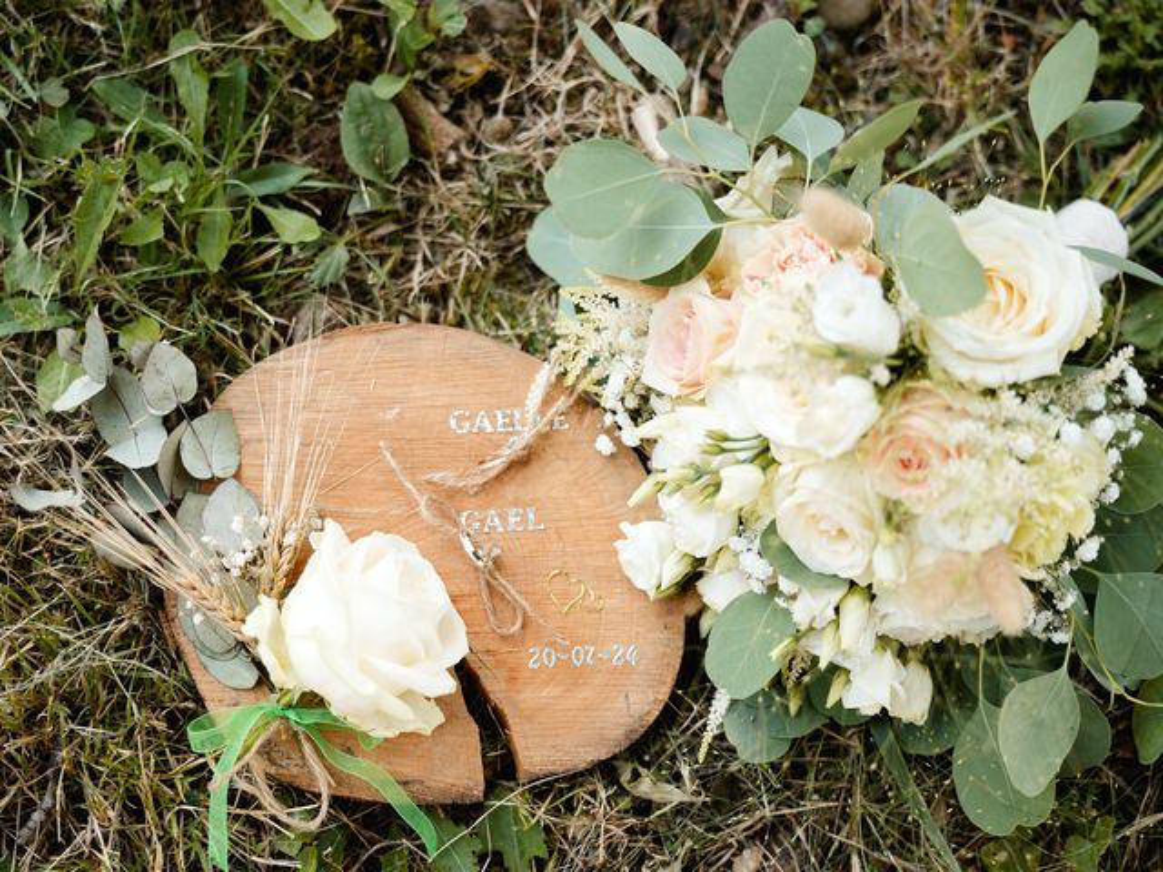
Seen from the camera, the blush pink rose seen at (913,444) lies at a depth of 0.590 metres.
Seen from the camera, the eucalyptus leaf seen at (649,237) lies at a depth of 0.656 metres.
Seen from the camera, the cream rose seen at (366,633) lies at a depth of 0.662 metres.
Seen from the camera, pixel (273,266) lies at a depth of 0.781 metres.
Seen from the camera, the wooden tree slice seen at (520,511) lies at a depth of 0.723 metres.
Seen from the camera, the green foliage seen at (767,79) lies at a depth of 0.656 metres.
